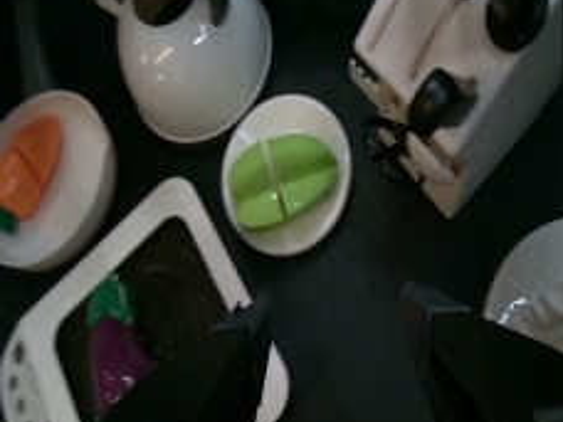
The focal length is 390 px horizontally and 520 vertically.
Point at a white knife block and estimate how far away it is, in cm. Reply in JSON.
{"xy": [416, 25], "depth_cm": 23.2}
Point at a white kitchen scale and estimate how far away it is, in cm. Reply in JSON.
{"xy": [169, 248], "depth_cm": 28.5}
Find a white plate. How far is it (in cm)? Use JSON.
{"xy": [287, 114], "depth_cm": 30.1}
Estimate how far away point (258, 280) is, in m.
0.279
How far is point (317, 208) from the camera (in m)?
0.276
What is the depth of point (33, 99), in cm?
32.5
